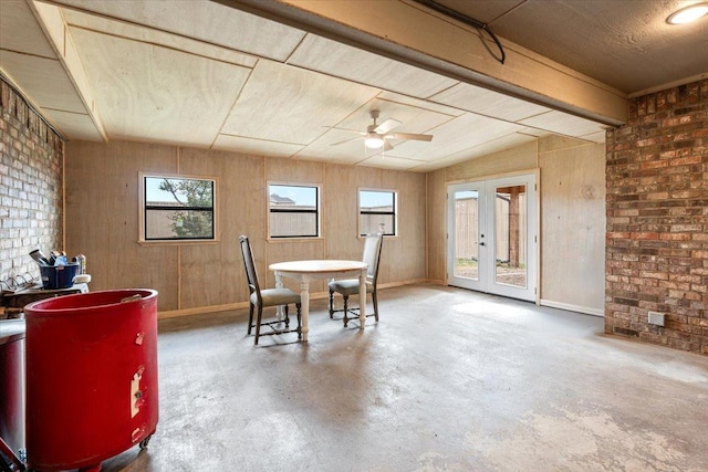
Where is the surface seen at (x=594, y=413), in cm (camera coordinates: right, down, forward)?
(154, 114, 217)

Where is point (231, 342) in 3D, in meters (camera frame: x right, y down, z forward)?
(-1.29, 1.12, 3.57)

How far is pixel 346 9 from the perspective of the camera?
1.85 metres

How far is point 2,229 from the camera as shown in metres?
2.39

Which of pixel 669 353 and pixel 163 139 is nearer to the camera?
pixel 669 353

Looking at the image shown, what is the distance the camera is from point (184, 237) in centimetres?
475

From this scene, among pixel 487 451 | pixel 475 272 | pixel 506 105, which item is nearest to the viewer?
pixel 487 451

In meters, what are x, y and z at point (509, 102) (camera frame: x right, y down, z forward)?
(1.39, -1.20, 3.04)

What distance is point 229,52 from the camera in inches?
95.7

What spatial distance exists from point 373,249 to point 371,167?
2310 millimetres

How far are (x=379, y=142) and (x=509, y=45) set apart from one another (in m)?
1.51

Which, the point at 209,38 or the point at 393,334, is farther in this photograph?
the point at 393,334

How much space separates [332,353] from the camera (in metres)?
3.24

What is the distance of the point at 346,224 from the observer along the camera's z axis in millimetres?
6109

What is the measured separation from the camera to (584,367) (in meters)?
2.89

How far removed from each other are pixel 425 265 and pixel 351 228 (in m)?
2.05

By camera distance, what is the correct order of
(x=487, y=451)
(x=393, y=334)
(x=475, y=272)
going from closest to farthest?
(x=487, y=451), (x=393, y=334), (x=475, y=272)

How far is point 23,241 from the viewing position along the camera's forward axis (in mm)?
2793

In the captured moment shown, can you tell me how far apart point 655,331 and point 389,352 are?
268cm

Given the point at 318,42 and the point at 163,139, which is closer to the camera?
the point at 318,42

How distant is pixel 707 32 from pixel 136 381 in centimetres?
426

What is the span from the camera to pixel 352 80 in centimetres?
255

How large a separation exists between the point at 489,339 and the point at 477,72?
2622 mm
